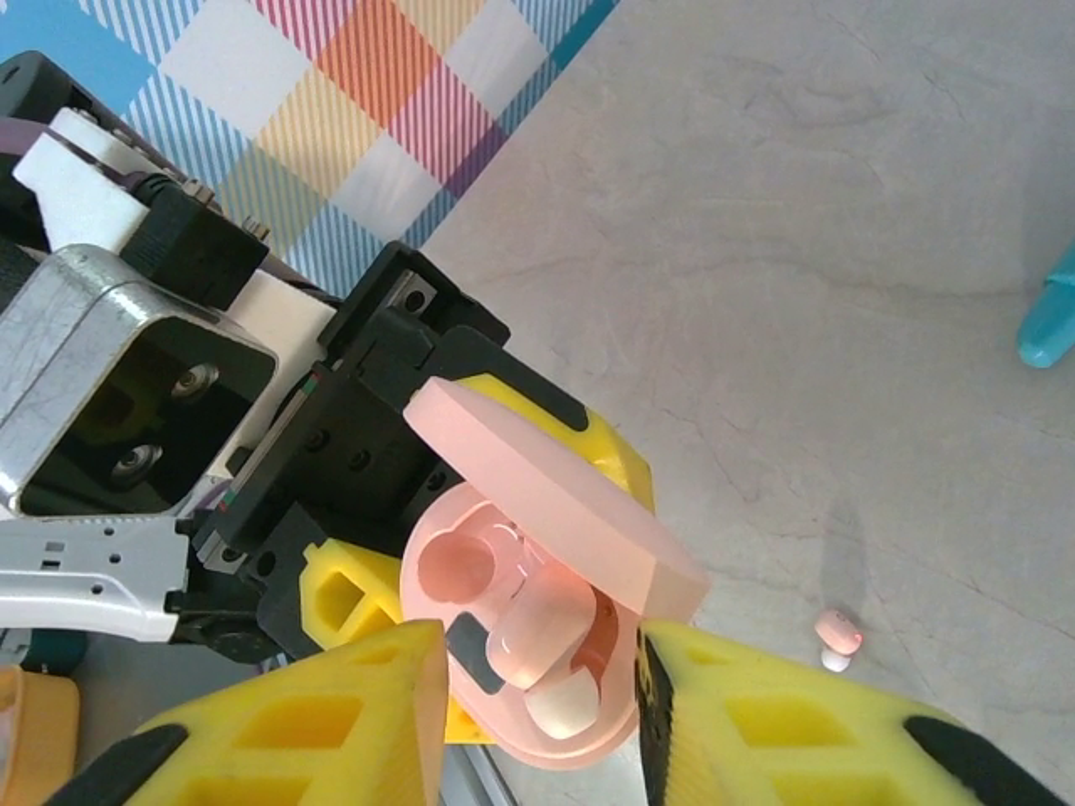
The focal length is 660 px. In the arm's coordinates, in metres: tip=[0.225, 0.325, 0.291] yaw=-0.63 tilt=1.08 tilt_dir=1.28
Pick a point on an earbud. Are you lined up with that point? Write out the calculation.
Earbud: pixel (546, 630)
Spot straight below the gripper: (622, 676)
Offset right in the picture ≈ -0.010 m
Offset up in the picture ≈ 0.007 m
Picture right, in the arm's axes = (cos(yaw), sin(yaw)) = (cos(-0.63), sin(-0.63)) = (0.808, -0.589)
Picture up, in the arm's axes = (-sin(yaw), cos(yaw)) = (0.589, 0.808)
Move = offset right * picture right + offset up * picture up = -0.010 * (0.808, -0.589) + 0.007 * (0.589, 0.808) = (-0.004, 0.012) m
Target = tip + move = (0.225, 0.325) + (-0.004, 0.012) = (0.221, 0.337) m
Distance to move = sqrt((-0.004)^2 + 0.012^2) = 0.013 m
Lined up (within 0.02 m)? 0.013 < 0.02, so yes
